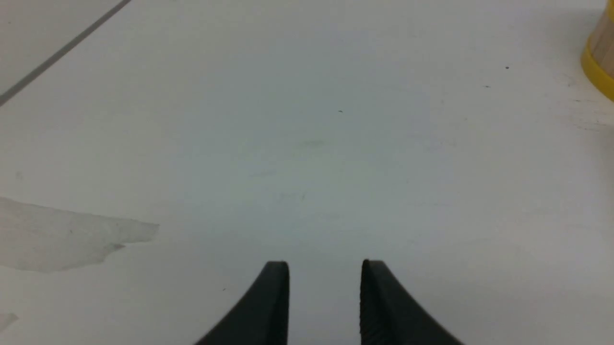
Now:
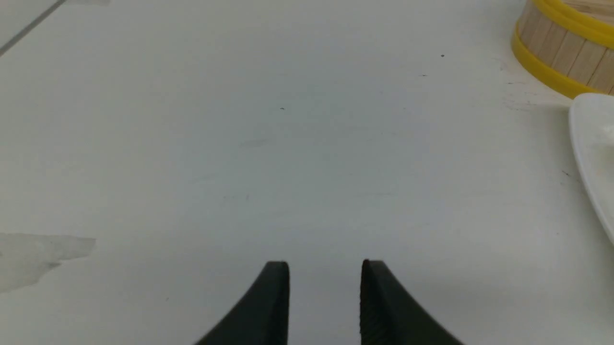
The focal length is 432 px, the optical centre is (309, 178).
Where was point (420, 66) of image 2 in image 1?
[484, 77]
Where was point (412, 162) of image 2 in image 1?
[471, 175]
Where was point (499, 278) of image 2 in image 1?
[558, 303]
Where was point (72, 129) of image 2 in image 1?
[140, 118]
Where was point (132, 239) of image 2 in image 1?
[192, 229]
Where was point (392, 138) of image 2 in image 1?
[450, 149]
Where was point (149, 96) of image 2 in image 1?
[213, 92]
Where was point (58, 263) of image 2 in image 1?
[123, 245]
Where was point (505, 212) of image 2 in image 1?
[568, 235]
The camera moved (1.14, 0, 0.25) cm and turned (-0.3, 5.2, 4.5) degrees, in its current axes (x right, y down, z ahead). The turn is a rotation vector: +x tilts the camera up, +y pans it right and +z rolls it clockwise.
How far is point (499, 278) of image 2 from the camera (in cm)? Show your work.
Same point in image 1: (558, 303)
Lens distortion: small
Corrected for the turn = (558, 303) rotated by (0.3, -5.2, -4.5) degrees = (516, 277)
Parallax in x = 516 - 499 = 17 px
Pixels from centre = 516 - 309 = 207 px
Depth = (focal length · move right - pixels from centre · move ahead) / parallax = (432 · 1.14 - 207 · 0.25) / 17 = (492.48 - 51.75) / 17 = 440.73 / 17 = 25.9 cm
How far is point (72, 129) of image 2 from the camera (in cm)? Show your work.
Same point in image 1: (140, 118)
Lens distortion: small
Corrected for the turn = (140, 118) rotated by (0.3, -5.2, -4.5) degrees = (88, 129)
Parallax in x = 88 - 72 = 16 px
Pixels from centre = 88 - 309 = -221 px
Depth = (focal length · move right - pixels from centre · move ahead) / parallax = (432 · 1.14 - (-221) · 0.25) / 16 = (492.48 - (-55.25)) / 16 = 547.73 / 16 = 34.2 cm
